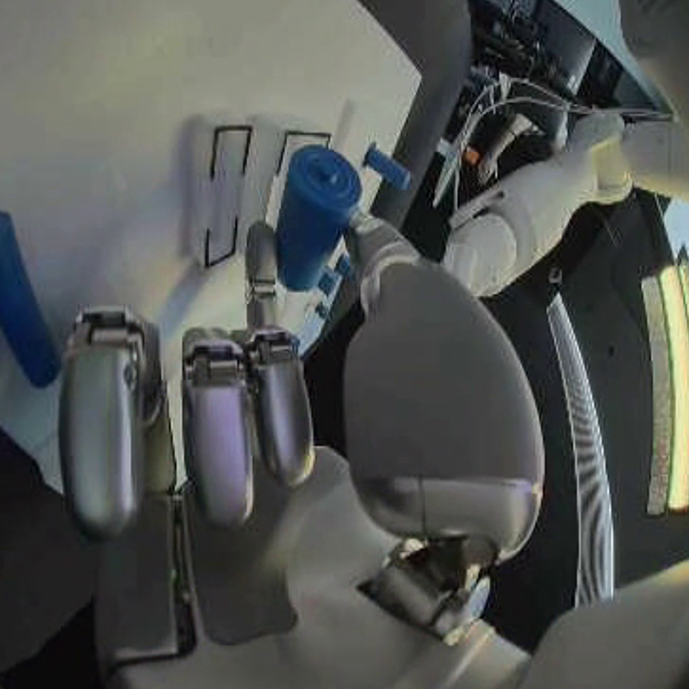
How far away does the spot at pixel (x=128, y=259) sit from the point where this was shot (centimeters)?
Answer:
7.7
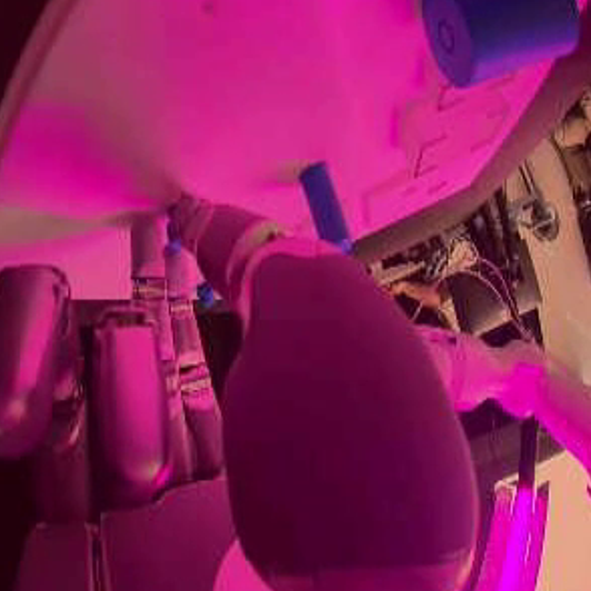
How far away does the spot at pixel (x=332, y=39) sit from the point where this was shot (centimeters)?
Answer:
8.0
